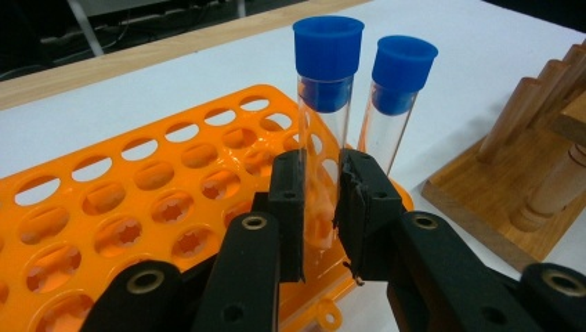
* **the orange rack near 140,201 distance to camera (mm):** 128
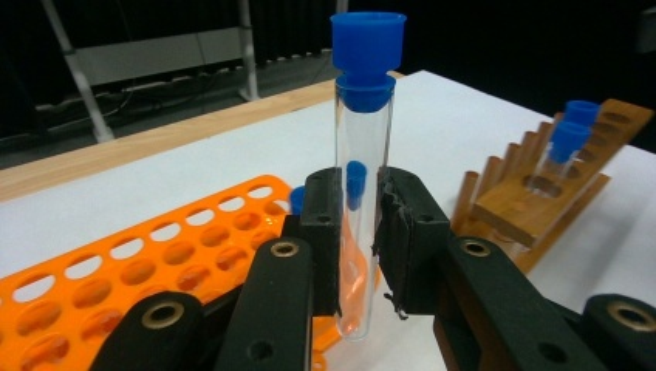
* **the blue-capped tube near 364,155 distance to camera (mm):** 73
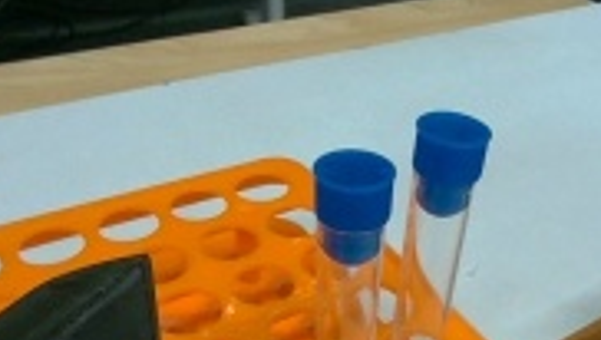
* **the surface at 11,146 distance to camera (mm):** 360
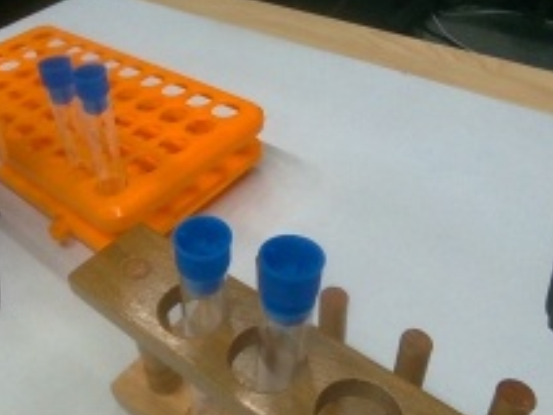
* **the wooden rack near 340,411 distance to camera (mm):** 177
